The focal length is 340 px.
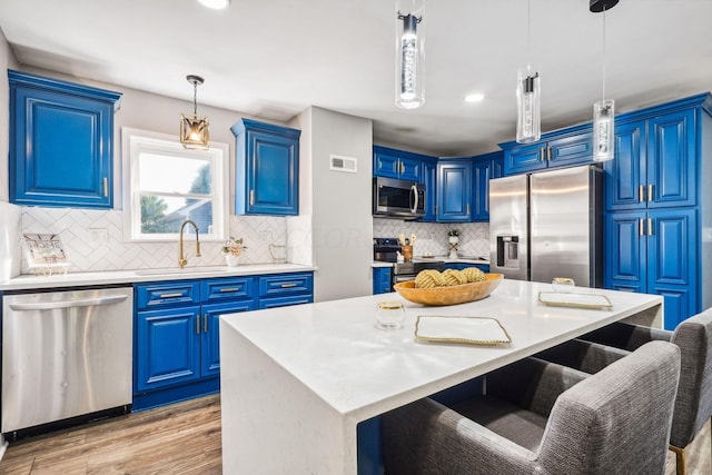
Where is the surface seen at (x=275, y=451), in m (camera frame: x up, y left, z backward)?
(-0.57, 0.22, -0.92)

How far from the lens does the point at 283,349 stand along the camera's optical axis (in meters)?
0.96

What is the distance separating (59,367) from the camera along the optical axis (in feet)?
7.09

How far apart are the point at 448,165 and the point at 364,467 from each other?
4364 millimetres

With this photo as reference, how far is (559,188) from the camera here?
336 cm

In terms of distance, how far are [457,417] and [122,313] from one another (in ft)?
7.74

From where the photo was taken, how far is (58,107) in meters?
2.37

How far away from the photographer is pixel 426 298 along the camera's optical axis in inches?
59.1

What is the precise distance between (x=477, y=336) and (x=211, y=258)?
2.88 meters

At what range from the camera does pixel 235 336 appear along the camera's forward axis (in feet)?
4.01

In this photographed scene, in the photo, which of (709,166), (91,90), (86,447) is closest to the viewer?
(86,447)

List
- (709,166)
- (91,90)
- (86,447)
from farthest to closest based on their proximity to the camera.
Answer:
(709,166) > (91,90) > (86,447)

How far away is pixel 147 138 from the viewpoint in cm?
300

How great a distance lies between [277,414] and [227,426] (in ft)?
1.90

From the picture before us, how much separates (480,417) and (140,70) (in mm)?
3132

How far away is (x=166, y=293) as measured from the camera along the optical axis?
2.54 metres

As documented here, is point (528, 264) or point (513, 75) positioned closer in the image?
point (513, 75)

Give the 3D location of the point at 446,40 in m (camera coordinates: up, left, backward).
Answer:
(1.26, -0.58, -2.21)

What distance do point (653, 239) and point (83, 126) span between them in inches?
182

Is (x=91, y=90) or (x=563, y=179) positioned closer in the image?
(x=91, y=90)

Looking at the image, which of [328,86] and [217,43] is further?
[328,86]

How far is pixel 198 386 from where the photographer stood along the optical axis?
2.72 meters

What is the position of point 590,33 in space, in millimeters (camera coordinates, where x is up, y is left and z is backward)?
(1244, -1431, -2107)
